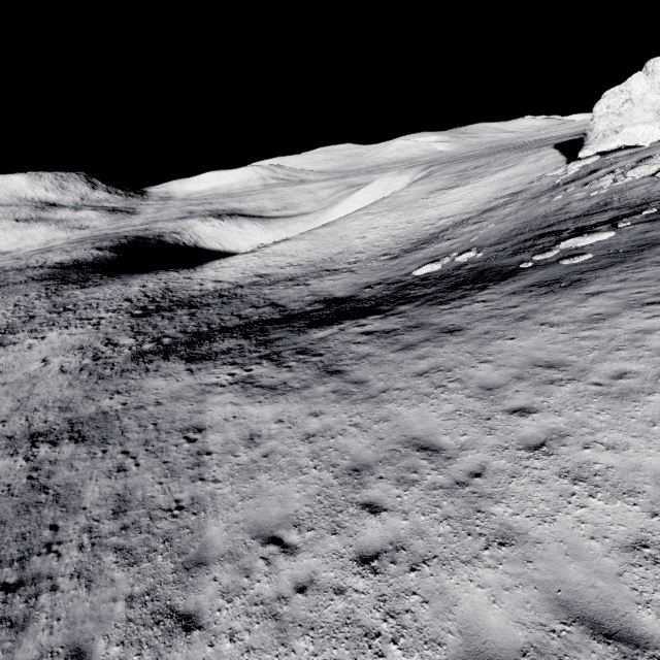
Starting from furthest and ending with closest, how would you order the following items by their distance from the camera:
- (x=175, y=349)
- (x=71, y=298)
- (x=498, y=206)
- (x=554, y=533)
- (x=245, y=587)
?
(x=71, y=298), (x=498, y=206), (x=175, y=349), (x=245, y=587), (x=554, y=533)

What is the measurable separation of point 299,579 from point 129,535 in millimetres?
5398

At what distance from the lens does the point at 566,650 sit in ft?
14.5

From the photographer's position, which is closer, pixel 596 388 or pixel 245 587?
pixel 245 587

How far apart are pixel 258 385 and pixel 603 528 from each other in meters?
11.9

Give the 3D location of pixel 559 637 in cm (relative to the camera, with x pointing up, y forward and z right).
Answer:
(-425, 455, 316)

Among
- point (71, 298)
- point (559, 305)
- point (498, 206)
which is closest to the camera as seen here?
point (559, 305)

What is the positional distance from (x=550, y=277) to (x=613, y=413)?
318 inches

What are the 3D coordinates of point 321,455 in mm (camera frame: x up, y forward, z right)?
(-3477, 9156, -243)

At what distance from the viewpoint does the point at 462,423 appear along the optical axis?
27.4 feet

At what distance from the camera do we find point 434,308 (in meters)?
15.3

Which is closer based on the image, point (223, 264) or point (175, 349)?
point (175, 349)

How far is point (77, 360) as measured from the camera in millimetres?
25016

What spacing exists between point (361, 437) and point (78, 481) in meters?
10.4

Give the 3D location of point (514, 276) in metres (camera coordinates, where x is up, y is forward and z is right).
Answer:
(2.44, 15.17, 8.46)

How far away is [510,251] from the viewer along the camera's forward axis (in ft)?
63.8

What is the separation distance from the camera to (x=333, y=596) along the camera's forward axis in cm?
595

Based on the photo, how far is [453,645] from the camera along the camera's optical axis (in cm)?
486

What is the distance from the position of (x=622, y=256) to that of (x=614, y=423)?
9329mm

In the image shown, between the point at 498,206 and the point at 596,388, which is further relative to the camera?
the point at 498,206

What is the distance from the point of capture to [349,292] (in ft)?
83.8

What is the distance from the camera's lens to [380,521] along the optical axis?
6879 millimetres

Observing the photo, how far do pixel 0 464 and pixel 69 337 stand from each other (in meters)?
20.3
